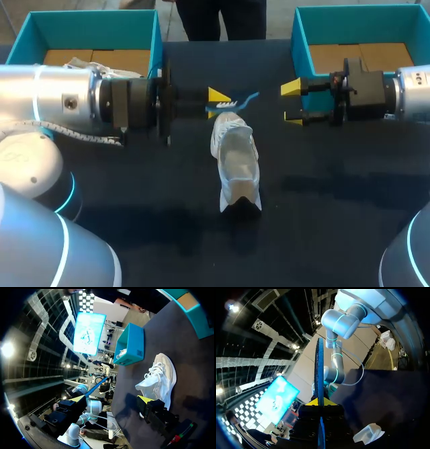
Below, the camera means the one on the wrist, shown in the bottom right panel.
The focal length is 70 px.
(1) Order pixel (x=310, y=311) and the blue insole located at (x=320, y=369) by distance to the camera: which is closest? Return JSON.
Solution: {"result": "blue insole located at (x=320, y=369)"}
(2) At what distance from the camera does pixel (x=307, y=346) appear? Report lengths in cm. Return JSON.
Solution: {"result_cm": 210}
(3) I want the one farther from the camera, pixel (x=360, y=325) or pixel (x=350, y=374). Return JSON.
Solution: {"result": "pixel (x=360, y=325)"}
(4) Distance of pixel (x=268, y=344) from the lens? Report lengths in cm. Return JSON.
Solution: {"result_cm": 384}
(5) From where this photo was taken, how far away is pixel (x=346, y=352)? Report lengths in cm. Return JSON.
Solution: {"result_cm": 211}
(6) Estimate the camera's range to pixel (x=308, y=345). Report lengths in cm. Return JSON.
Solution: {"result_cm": 210}
